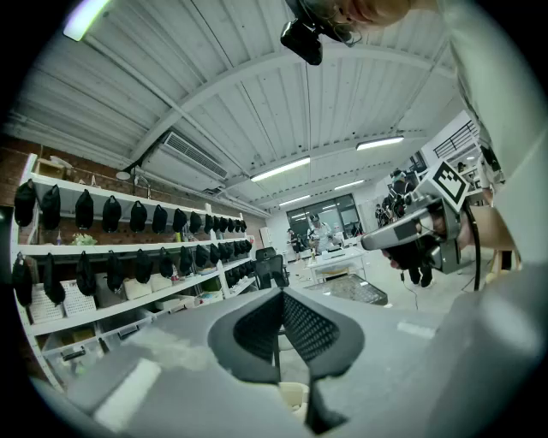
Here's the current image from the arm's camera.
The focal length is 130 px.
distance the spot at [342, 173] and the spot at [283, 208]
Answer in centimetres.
Approximately 235 cm

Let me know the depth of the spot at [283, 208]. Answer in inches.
Approximately 191 in

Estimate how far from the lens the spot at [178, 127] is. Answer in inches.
Approximately 47 in

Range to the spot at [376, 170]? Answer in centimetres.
Approximately 324 cm

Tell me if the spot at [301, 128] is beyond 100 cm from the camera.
Yep

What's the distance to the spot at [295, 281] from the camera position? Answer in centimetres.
Approximately 320 cm

